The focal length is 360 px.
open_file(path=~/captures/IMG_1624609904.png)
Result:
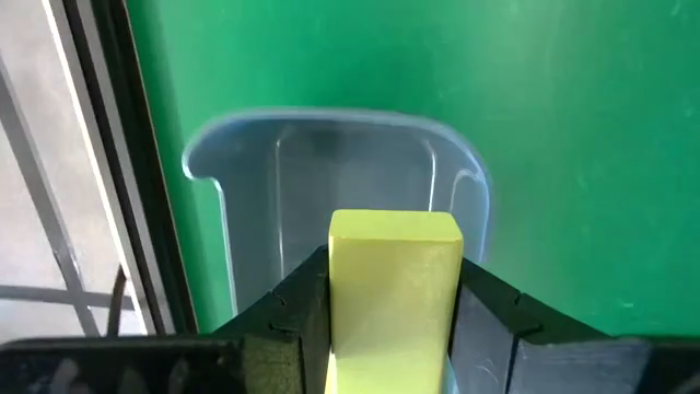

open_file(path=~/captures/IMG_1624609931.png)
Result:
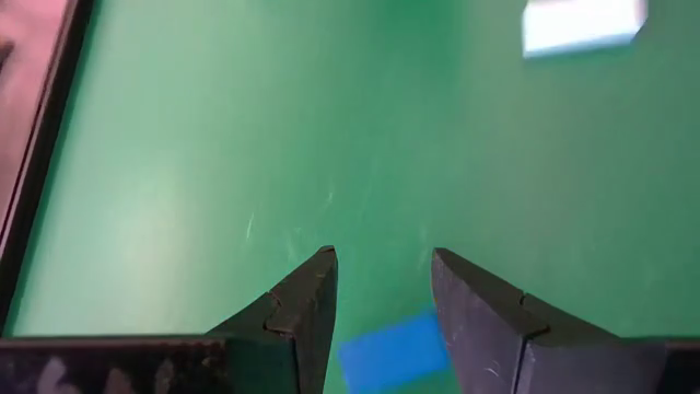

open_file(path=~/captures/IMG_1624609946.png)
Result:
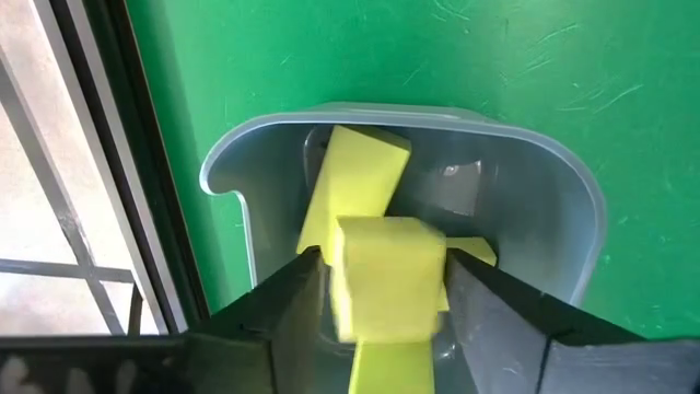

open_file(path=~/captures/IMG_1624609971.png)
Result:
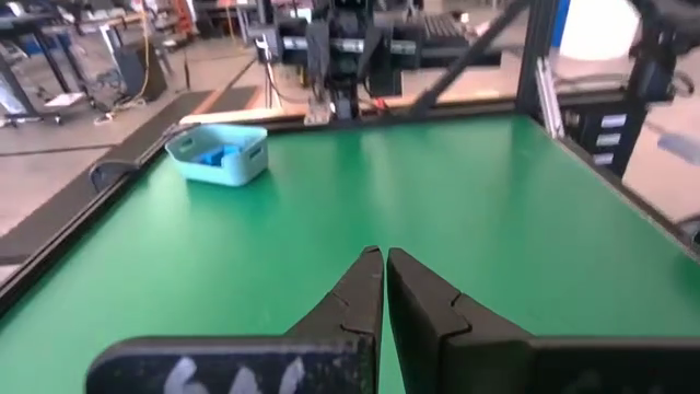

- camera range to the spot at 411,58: 0.475 meters
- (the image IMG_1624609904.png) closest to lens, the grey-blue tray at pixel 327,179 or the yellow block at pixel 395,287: The yellow block
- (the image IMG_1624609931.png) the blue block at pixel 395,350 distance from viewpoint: 0.193 meters
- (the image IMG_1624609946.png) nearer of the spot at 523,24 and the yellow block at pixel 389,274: The yellow block at pixel 389,274
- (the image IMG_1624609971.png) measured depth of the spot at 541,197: 0.472 meters
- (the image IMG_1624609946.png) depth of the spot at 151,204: 0.172 meters
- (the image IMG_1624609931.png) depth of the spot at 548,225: 0.210 meters
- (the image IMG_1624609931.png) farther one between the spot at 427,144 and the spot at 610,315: The spot at 427,144
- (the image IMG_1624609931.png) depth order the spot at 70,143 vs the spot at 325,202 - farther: The spot at 70,143
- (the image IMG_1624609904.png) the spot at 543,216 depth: 0.166 meters
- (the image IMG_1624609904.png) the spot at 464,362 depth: 0.082 meters
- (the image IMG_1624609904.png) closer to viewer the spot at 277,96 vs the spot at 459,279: The spot at 459,279
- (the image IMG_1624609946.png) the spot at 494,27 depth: 0.122 meters
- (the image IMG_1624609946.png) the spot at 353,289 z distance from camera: 0.098 meters
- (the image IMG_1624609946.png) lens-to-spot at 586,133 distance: 0.130 meters
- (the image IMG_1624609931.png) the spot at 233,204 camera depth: 0.290 meters
